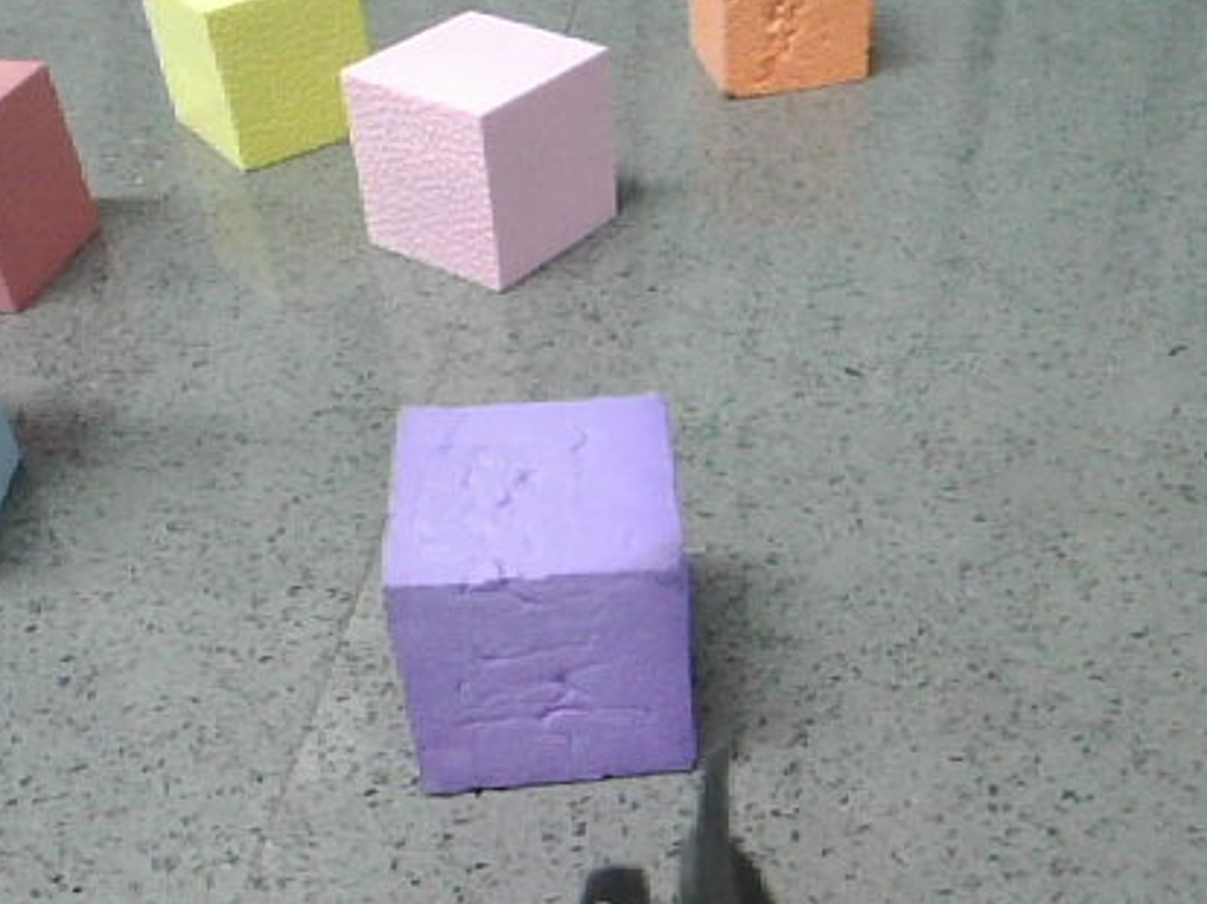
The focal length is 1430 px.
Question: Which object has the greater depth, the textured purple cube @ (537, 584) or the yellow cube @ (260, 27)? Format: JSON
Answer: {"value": "yellow cube"}

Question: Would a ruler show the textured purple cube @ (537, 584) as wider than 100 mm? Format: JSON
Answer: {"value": false}

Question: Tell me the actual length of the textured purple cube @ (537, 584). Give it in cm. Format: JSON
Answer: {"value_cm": 8.0}

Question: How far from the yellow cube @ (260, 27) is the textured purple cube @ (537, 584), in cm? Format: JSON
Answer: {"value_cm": 33.7}

